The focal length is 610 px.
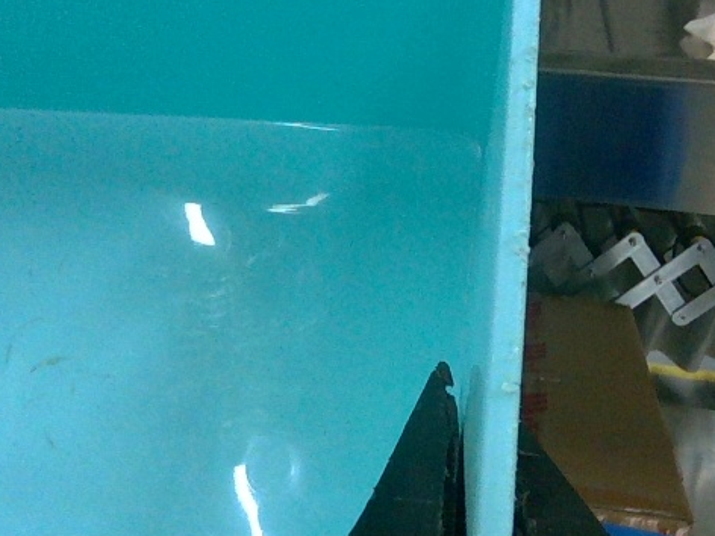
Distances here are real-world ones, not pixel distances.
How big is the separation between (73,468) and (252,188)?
9.9 centimetres

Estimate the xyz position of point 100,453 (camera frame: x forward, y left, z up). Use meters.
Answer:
(0.182, 0.074, -0.054)

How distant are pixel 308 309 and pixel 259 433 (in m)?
0.038

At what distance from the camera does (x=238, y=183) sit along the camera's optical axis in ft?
0.665

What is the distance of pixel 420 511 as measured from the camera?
0.069 meters

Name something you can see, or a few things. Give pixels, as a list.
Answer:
- cardboard box (596, 406)

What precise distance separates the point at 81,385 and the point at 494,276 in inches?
6.11

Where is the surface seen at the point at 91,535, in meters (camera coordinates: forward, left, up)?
(0.174, 0.073, -0.074)

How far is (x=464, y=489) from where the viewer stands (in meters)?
0.081

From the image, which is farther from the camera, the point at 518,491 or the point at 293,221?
the point at 293,221

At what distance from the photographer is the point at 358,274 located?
188mm

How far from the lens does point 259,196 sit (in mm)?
200

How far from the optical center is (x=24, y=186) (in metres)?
0.216

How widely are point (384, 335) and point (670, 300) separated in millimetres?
1005

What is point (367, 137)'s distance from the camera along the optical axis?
0.659 feet

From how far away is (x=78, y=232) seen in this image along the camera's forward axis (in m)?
0.207

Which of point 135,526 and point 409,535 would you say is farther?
point 135,526
